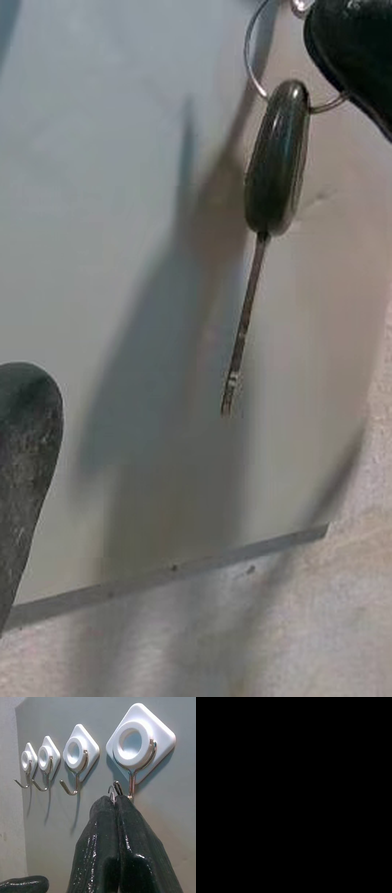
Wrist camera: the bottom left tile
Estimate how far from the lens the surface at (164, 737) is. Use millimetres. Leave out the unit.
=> 102
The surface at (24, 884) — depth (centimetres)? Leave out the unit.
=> 15.4
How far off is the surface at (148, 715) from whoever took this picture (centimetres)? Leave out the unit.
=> 10.7
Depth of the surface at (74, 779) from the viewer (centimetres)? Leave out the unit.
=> 17.3
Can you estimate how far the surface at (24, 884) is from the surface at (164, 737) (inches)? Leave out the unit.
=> 6.7
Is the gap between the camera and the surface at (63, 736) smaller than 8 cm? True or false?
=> false
